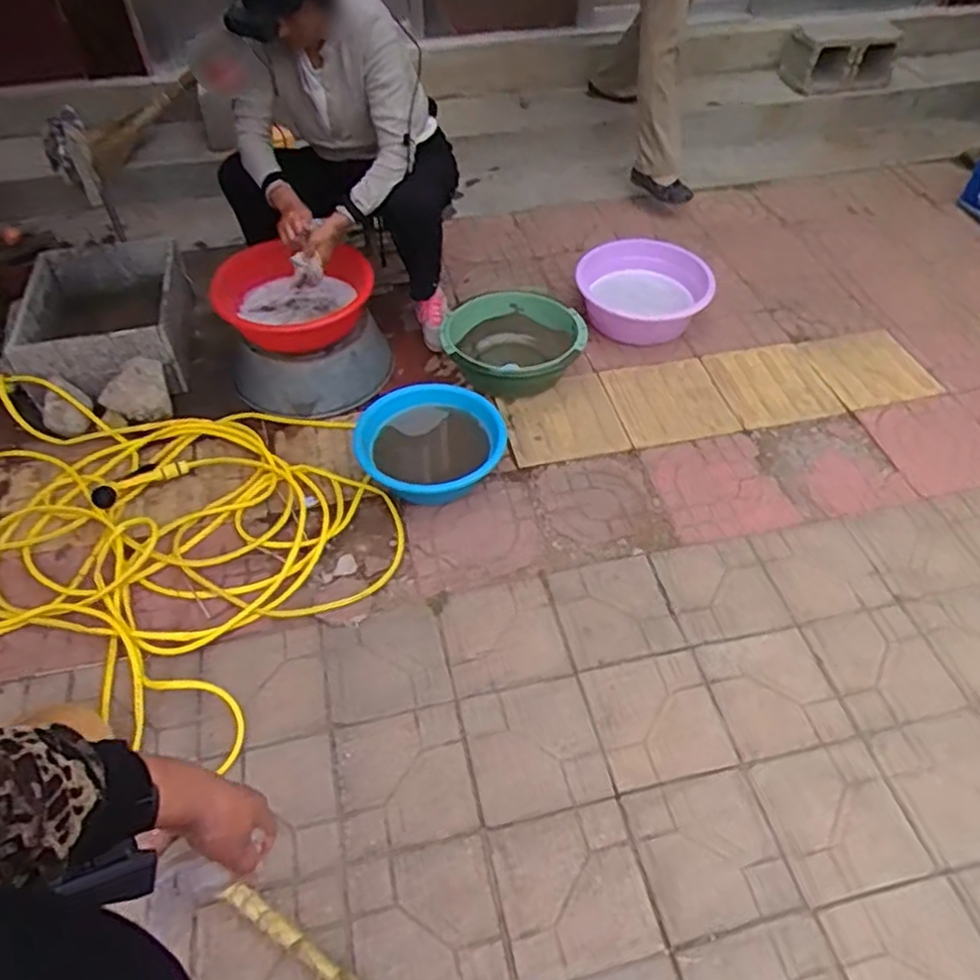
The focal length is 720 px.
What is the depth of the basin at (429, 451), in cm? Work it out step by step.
Endpoints: (351, 443), (507, 443)
Real size ≈ 35.8 cm
Size in the image = 507 - 351 = 156 px
Distance = focal length * real size / size in the image = 720 * 35.8 / 156 = 165.2 cm
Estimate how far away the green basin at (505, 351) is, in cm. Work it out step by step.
Endpoints: (440, 341), (588, 341)
Real size ≈ 38.3 cm
Size in the image = 588 - 440 = 148 px
Distance = focal length * real size / size in the image = 720 * 38.3 / 148 = 186.3 cm
